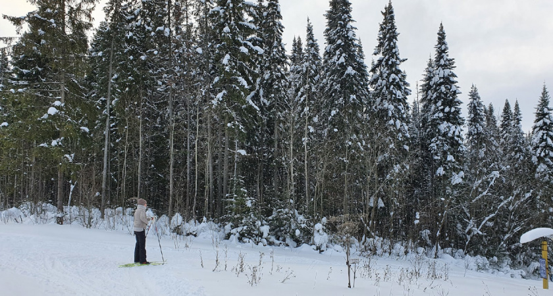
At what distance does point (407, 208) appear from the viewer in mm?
29203

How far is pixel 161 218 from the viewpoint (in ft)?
70.3

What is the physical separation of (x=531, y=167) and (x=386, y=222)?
47.5ft

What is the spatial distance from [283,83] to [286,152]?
208 inches

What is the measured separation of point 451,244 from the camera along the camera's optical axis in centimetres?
2323

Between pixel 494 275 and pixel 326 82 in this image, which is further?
pixel 326 82

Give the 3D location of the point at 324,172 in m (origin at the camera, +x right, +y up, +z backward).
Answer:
(3.07, -1.54, -20.55)

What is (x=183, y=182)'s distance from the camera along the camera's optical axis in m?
26.8

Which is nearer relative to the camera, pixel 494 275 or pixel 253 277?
pixel 253 277

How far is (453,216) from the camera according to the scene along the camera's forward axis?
24078 mm

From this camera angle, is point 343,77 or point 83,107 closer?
point 83,107

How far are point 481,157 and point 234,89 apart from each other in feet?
77.5

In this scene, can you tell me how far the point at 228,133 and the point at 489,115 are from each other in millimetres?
39370

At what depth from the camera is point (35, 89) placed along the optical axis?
1758 cm

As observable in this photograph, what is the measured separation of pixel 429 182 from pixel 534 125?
10.4m

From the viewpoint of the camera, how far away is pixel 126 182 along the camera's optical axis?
28547 mm

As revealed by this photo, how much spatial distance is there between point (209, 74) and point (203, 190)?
1227 centimetres

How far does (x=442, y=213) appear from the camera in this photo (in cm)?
2295

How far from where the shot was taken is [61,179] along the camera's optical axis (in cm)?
1788

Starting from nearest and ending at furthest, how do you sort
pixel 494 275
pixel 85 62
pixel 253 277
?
pixel 253 277
pixel 494 275
pixel 85 62

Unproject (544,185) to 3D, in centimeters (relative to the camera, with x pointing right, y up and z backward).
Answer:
(2090, -290, -2491)

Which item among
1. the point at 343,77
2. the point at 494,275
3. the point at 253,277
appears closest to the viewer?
the point at 253,277

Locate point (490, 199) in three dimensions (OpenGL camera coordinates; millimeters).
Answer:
(15680, -3793, -23469)
